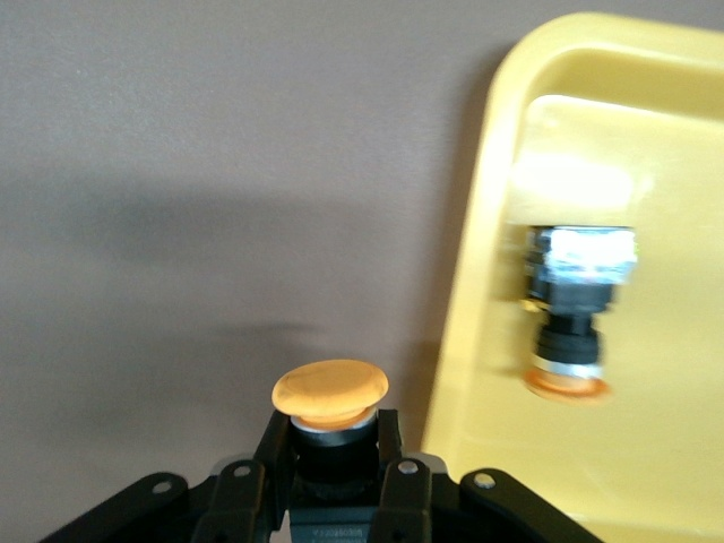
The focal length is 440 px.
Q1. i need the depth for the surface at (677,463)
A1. I'd estimate 23.5 centimetres.

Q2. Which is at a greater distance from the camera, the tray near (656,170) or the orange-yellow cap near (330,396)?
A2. The tray is deeper.

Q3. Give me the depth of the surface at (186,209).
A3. Estimated at 20.8 centimetres.

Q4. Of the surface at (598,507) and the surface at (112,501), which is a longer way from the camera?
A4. The surface at (598,507) is more distant.

